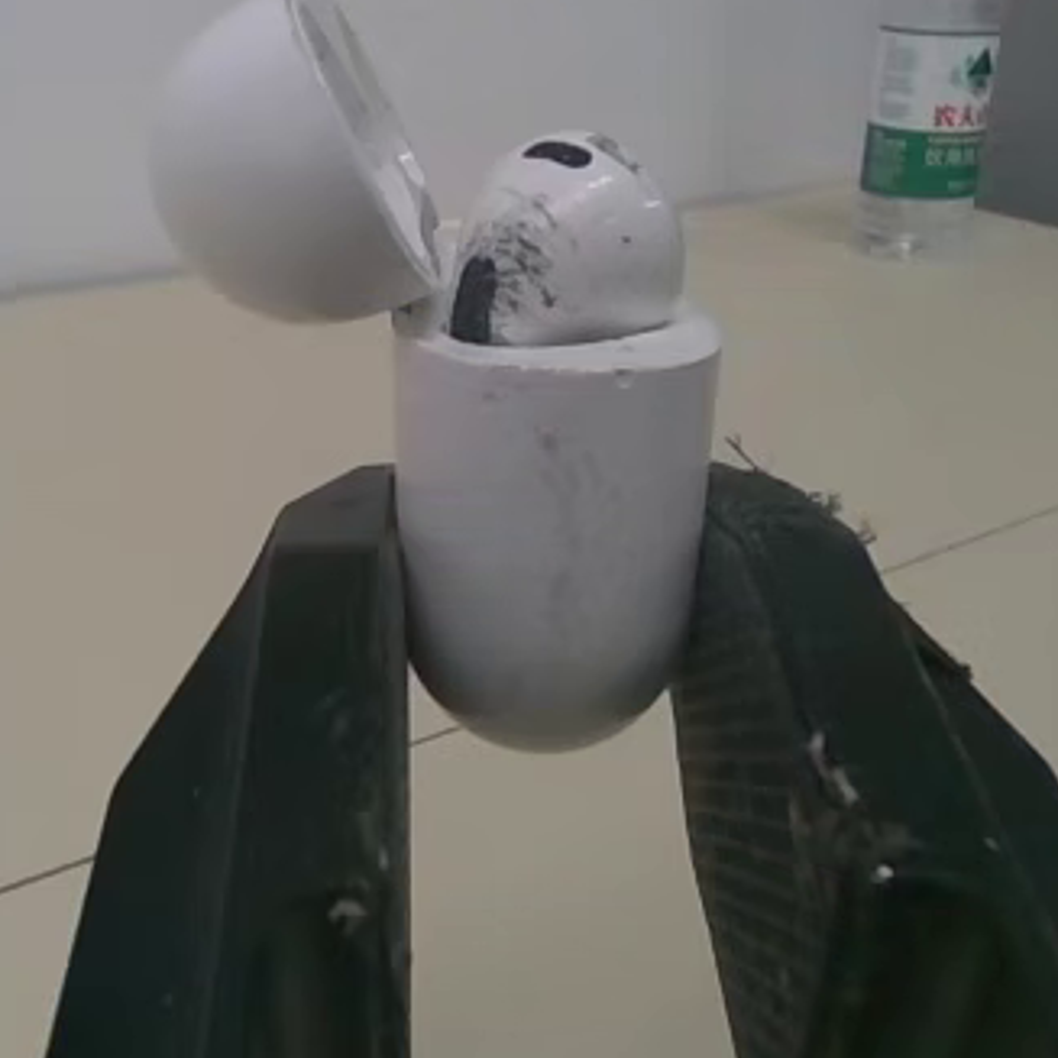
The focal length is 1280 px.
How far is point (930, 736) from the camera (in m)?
0.065
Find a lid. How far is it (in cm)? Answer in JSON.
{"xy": [289, 189], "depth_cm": 7.5}
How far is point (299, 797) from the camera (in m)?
0.063
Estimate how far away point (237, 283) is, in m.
0.081
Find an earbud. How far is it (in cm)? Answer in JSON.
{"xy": [571, 237], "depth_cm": 7.7}
